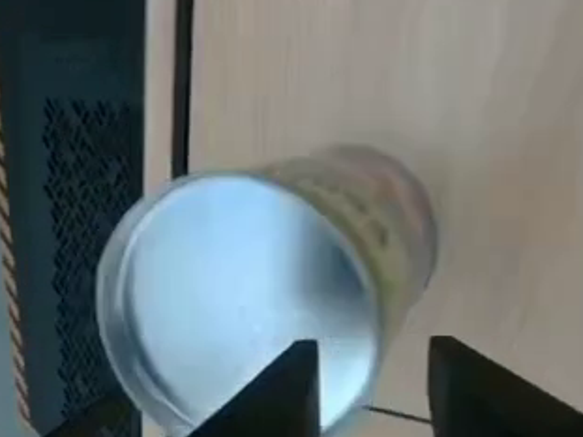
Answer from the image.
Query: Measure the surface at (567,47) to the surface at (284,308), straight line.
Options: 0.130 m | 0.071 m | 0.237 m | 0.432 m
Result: 0.130 m
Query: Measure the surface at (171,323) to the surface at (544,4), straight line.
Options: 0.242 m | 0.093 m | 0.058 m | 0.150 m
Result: 0.150 m
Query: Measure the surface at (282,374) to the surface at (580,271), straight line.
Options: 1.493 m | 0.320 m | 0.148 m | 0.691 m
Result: 0.148 m
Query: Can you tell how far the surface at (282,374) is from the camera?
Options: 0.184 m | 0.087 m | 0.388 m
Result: 0.087 m
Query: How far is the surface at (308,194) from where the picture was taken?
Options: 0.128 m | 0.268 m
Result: 0.128 m
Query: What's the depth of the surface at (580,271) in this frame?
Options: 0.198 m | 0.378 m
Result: 0.198 m
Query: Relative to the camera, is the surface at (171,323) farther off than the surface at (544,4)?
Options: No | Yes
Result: No
